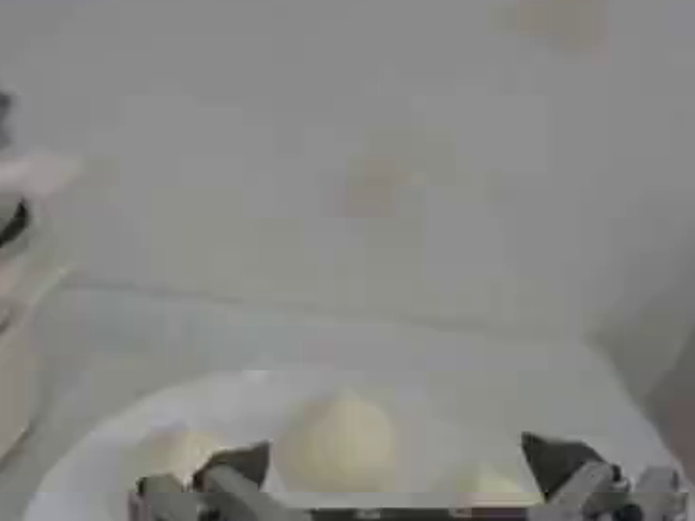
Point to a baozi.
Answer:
[338,443]

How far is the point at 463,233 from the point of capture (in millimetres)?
642

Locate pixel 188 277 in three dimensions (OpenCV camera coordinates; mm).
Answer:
(-169, 19, 672)

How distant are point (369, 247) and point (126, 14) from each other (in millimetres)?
317

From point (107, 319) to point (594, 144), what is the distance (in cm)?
53.1

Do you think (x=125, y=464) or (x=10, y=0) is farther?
(x=10, y=0)

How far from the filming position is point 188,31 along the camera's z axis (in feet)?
1.962

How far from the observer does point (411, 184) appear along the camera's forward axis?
629mm

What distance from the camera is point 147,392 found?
0.529 meters

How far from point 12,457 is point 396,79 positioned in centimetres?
45.0

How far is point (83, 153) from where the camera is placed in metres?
0.638

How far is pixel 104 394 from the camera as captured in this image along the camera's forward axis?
0.526 metres

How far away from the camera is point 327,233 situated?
2.132 feet

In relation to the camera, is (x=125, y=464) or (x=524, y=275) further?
(x=524, y=275)

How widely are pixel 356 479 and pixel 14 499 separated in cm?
22.0

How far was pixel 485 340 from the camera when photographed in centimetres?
65.8

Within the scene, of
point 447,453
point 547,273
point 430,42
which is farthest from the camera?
point 547,273

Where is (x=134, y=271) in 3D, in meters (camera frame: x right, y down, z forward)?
(-0.227, 0.013, 0.673)
